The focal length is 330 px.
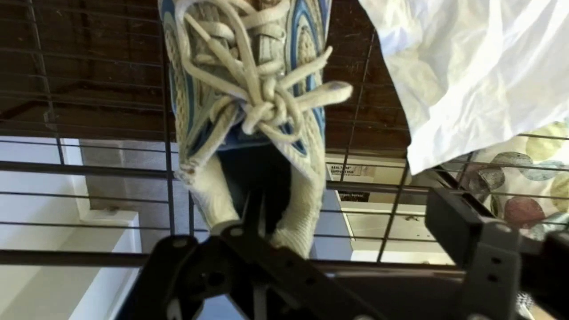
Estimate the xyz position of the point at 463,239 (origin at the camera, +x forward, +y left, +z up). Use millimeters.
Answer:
(133, -72, -32)

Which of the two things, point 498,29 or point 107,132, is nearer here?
point 498,29

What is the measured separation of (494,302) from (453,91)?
0.676ft

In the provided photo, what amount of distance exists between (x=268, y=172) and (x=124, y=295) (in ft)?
5.184

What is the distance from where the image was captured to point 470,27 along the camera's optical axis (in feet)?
0.745

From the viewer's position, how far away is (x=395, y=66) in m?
0.244

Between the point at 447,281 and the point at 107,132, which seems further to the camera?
the point at 107,132

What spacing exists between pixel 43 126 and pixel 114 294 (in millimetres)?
1032

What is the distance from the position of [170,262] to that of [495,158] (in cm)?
128.6

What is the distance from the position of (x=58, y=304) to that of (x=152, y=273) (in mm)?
1314

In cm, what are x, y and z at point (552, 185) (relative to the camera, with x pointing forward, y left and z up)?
(113.4, -92.3, -8.2)

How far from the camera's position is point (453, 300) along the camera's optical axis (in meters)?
0.086

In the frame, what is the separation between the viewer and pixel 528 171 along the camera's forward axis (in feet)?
3.675

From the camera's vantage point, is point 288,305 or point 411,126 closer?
point 288,305

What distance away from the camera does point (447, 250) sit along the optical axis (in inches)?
5.83

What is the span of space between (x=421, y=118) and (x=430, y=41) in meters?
0.056

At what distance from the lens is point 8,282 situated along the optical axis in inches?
42.83

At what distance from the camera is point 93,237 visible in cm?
138.8

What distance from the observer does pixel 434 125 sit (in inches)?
10.16

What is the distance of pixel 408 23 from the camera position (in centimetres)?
23.0

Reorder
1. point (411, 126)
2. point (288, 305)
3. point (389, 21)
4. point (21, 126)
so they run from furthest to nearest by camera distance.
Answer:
point (21, 126) > point (411, 126) > point (389, 21) > point (288, 305)

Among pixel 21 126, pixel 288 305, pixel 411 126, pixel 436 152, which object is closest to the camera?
pixel 288 305

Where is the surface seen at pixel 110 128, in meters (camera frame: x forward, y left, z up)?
(0.581, 0.313, 0.060)
